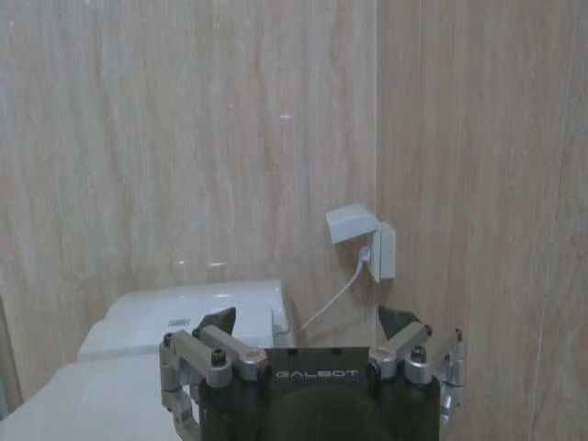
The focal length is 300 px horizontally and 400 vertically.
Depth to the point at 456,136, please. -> 41.8 centimetres
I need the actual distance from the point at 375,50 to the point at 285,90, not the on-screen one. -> 23.6 centimetres
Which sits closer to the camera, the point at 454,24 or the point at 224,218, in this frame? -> The point at 454,24
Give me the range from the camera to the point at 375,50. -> 74.0 centimetres
